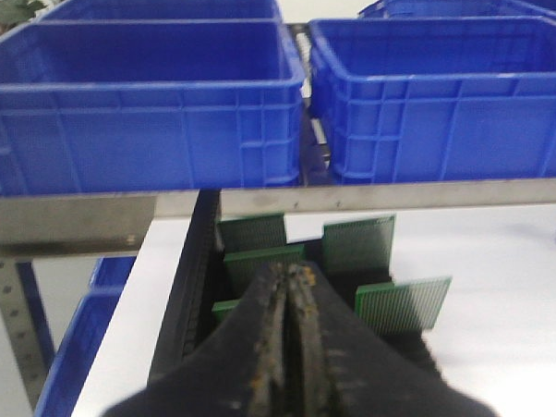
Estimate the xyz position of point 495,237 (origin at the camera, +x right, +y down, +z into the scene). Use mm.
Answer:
(259, 34, 541)

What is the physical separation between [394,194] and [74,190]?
41.5 centimetres

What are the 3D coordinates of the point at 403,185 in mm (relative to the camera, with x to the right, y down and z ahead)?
(166, -31, 598)

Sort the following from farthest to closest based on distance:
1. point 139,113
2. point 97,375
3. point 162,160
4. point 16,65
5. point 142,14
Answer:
point 142,14
point 16,65
point 162,160
point 139,113
point 97,375

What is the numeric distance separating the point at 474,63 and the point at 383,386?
89.1cm

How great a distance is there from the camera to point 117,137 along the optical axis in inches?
21.36

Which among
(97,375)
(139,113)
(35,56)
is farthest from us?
(35,56)

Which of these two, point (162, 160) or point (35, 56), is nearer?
point (162, 160)

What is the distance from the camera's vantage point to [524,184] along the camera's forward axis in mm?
610

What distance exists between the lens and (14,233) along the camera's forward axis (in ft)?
1.966

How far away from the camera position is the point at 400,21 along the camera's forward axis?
783 millimetres

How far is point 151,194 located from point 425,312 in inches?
14.91

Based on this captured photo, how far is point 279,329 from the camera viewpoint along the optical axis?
9.9cm

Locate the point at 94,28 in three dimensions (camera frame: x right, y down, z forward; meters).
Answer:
(-0.307, -0.302, 0.757)

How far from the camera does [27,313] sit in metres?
0.811

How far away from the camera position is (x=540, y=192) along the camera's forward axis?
617 mm

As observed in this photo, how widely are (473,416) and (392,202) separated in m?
0.570

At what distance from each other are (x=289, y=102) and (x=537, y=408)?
37.6 cm

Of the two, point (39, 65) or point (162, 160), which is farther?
point (39, 65)

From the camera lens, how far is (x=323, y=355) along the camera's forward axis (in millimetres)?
78

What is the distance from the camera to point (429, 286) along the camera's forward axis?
296 mm

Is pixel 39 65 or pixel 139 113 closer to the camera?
pixel 139 113

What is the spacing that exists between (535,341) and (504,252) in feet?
0.469
